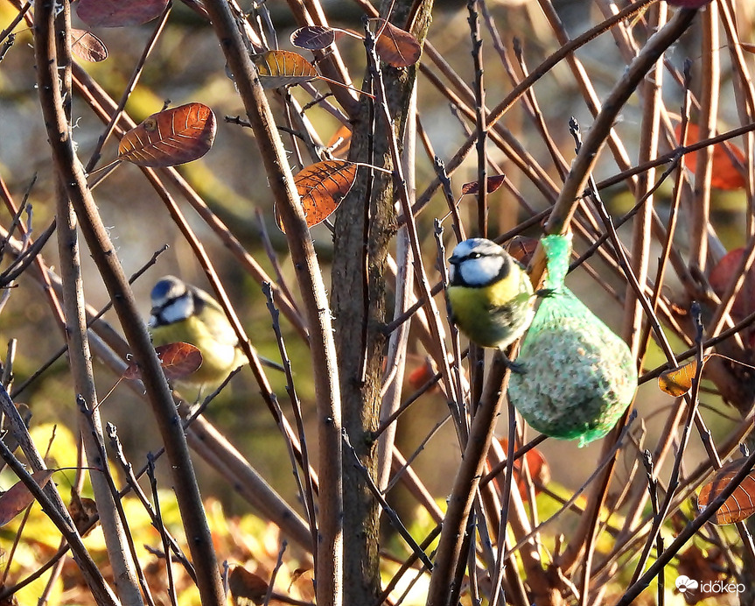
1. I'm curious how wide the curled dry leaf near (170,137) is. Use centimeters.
2.6 centimeters
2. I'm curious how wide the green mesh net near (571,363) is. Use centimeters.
6.2 centimeters
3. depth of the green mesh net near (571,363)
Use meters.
0.630 meters
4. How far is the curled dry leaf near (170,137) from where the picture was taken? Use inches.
22.9 inches
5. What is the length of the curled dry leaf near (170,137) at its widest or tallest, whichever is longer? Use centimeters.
4.8 centimeters
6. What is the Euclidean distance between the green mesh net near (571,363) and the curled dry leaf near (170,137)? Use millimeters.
230 millimeters
